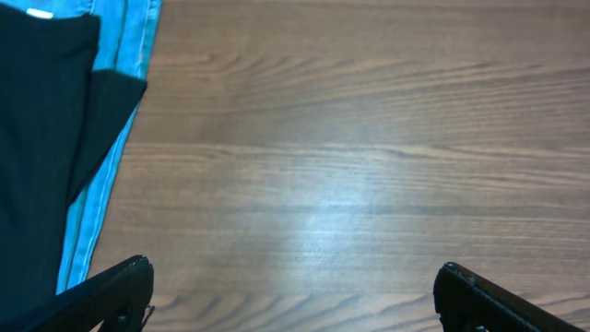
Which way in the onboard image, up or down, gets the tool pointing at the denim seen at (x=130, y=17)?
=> Up.
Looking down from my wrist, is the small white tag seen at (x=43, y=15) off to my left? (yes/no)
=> Yes.
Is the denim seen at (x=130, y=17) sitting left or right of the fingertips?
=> Left.
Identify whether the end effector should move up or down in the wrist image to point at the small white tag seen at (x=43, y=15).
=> Up.
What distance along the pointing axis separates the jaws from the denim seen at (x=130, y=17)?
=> 34.9 centimetres.
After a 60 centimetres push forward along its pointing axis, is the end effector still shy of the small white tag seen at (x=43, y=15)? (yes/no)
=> No.
